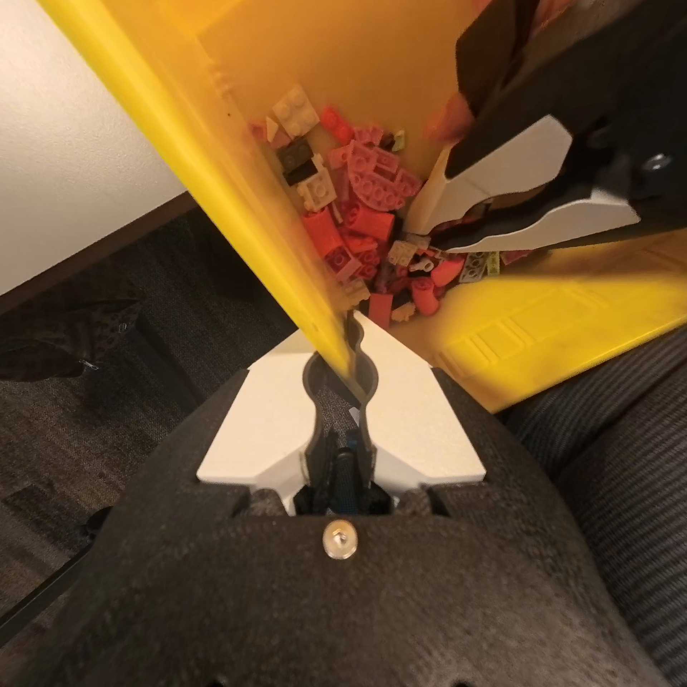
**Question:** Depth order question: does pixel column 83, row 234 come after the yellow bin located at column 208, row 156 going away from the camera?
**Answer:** yes

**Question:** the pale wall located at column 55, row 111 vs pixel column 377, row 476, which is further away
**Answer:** the pale wall located at column 55, row 111

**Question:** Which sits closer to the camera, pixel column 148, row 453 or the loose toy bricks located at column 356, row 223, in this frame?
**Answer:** the loose toy bricks located at column 356, row 223

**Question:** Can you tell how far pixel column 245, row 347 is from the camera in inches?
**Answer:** 35.5 inches

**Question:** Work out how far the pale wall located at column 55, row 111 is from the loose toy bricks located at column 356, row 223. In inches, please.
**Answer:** 6.0 inches

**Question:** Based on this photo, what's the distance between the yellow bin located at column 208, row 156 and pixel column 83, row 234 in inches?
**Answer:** 5.3 inches

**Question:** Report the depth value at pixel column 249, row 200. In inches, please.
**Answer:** 3.5 inches

